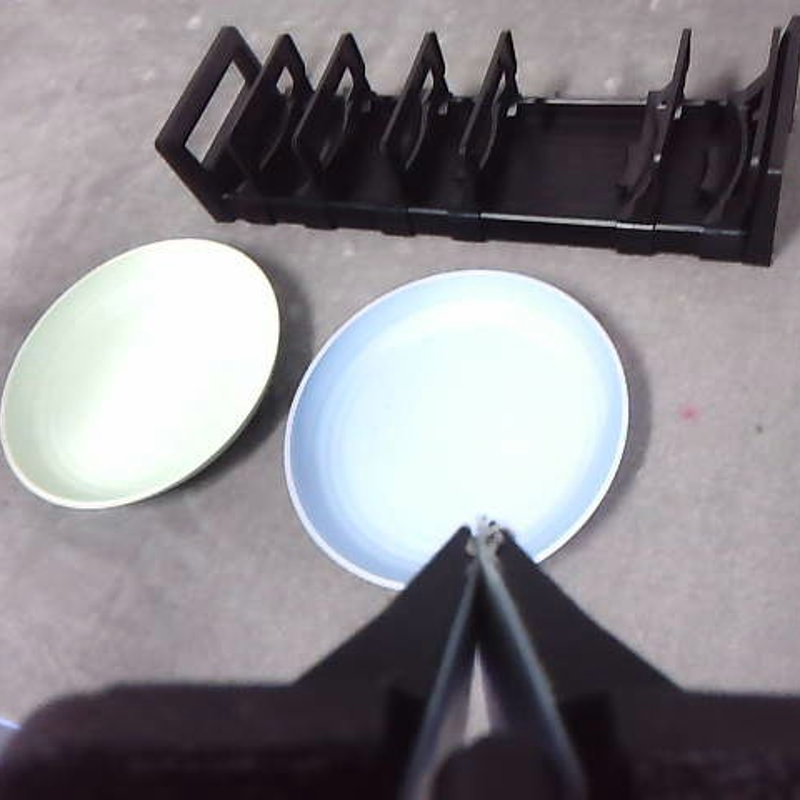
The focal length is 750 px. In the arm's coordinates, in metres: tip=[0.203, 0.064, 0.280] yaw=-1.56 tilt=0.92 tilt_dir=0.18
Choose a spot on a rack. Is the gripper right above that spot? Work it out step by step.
Rack: pixel (669, 170)
Spot straight below the gripper: (609, 750)
Gap right in the picture ≈ 0.064 m
Gap up in the picture ≈ 0.334 m
Picture right, in the arm's axes = (cos(yaw), sin(yaw)) = (cos(-1.56), sin(-1.56)) = (0.011, -1.000)
Picture up, in the arm's axes = (-sin(yaw), cos(yaw)) = (1.000, 0.011)
Move = gap right · picture right + gap up · picture up = 0.064 · (0.011, -1.000) + 0.334 · (1.000, 0.011) = (0.335, -0.060) m
Target = tip + move = (0.203, 0.064) + (0.335, -0.060) = (0.538, 0.004) m
Length of the move = √(0.335² + (-0.060)²) = 0.340 m
Lined up (within 0.02 m)? 0.340 ≥ 0.02, so no
